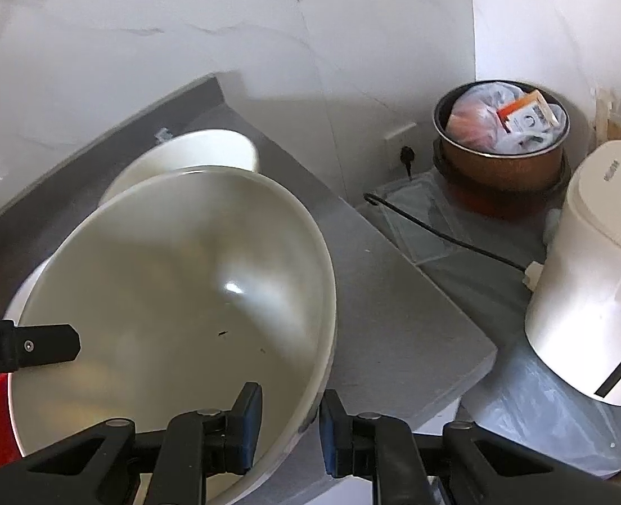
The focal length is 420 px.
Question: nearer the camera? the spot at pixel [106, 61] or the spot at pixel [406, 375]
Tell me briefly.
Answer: The spot at pixel [406, 375] is closer.

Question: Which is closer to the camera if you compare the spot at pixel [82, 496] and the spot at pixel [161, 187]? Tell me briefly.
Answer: That's the spot at pixel [82, 496].

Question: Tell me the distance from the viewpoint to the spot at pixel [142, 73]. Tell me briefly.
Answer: It's about 0.494m away.

